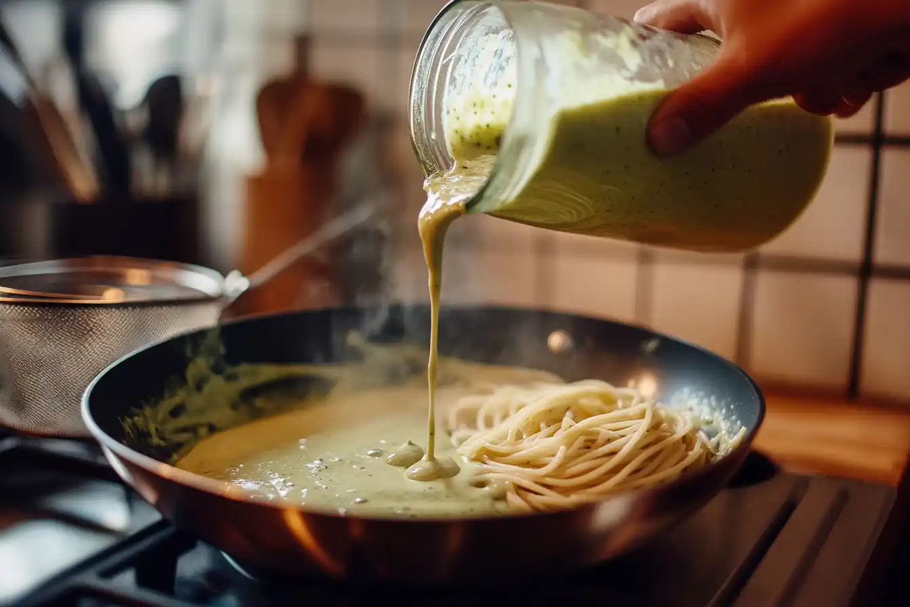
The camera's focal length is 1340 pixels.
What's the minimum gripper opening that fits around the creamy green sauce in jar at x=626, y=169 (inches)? 2.9
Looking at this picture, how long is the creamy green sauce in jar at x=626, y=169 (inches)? 6.0
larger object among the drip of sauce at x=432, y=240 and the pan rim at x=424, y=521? pan rim
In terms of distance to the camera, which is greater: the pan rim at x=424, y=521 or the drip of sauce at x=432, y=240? drip of sauce
